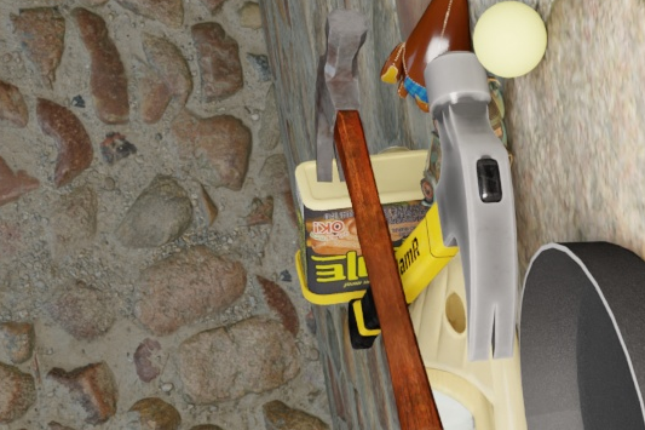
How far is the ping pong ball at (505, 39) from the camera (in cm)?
60.6
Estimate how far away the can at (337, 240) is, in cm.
93.7
